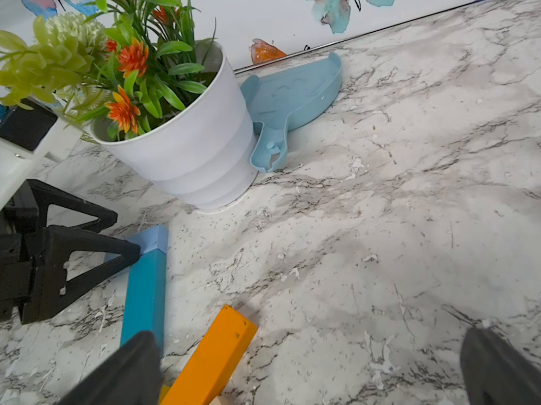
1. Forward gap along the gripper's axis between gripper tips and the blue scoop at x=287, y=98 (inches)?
13.4
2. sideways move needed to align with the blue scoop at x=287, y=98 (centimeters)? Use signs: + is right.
-2.4
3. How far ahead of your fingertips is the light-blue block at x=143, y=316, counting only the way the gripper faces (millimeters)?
123
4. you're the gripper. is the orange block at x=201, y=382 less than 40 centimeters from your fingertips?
Yes
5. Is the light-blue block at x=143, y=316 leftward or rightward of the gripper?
left
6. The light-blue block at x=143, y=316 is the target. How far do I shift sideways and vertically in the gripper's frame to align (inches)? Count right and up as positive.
-5.3, -5.3
